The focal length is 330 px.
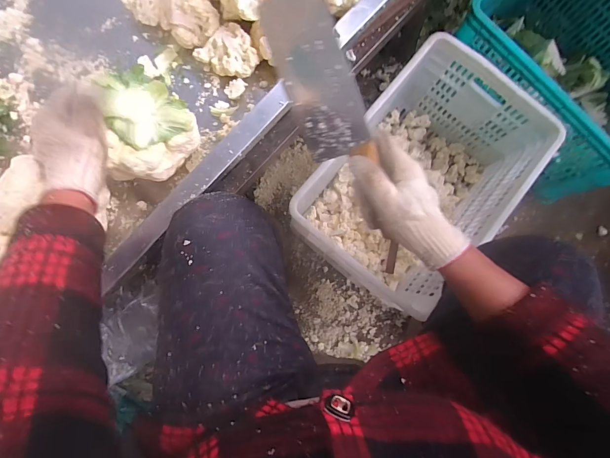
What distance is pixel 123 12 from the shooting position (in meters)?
0.567

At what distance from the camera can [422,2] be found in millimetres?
766

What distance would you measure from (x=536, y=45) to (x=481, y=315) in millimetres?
860

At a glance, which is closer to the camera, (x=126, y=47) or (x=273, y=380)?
(x=273, y=380)

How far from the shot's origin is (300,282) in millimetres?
883

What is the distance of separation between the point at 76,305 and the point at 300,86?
32.2 centimetres

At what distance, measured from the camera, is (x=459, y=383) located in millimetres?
378

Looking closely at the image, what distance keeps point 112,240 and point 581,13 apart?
1.205m

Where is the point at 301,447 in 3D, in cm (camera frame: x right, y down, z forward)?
(-0.3, 15.0, 22.8)

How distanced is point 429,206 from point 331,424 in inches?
8.80

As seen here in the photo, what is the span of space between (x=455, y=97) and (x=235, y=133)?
60.8 cm

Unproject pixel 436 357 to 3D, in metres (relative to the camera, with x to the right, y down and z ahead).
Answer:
(0.155, 0.151, 0.394)

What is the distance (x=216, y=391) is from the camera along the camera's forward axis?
382mm

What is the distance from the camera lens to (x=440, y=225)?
0.344 m

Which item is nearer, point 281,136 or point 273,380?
point 273,380

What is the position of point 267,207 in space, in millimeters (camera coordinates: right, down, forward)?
(-101, -60, 904)

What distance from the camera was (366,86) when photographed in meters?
0.991

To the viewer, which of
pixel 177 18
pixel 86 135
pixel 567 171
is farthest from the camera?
pixel 567 171

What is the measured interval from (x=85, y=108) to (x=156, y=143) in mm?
82

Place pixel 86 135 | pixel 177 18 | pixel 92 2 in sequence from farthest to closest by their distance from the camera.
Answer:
pixel 92 2 → pixel 177 18 → pixel 86 135

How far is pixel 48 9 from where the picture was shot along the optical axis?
56.2 cm

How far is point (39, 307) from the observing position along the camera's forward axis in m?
0.287

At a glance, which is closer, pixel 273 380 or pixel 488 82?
pixel 273 380
